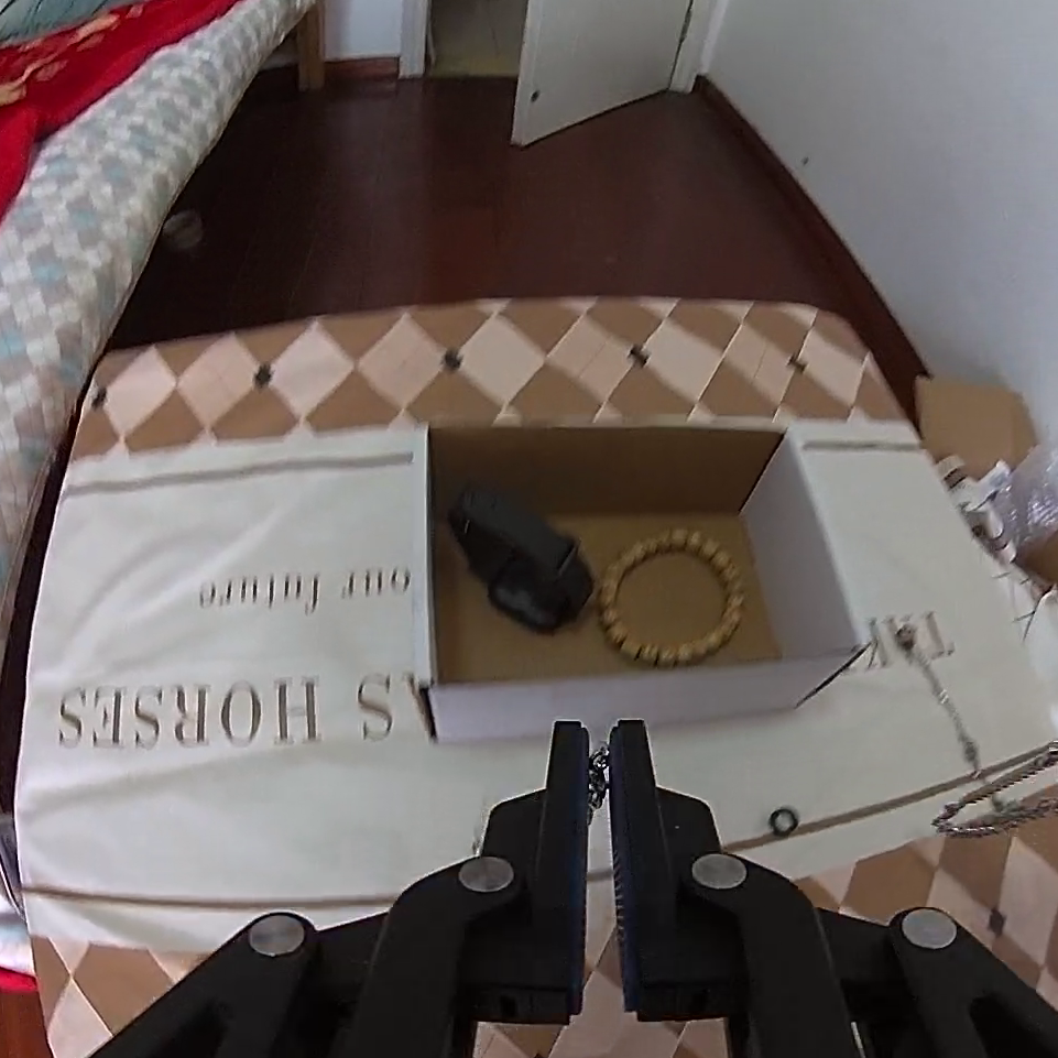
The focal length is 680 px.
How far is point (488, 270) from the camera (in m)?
1.162
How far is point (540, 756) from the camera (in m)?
0.295
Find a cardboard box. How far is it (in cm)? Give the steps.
Position in the image: (608, 488)
Edge pixels: (429, 583), (841, 583)
Size in pixels = 841 − 429 = 412 px
Actual size ≈ 19.5 cm
Distance from the camera = focal length × actual size / size in pixels = 680 × 19.5 / 412 = 32.2 cm
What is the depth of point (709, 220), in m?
1.383
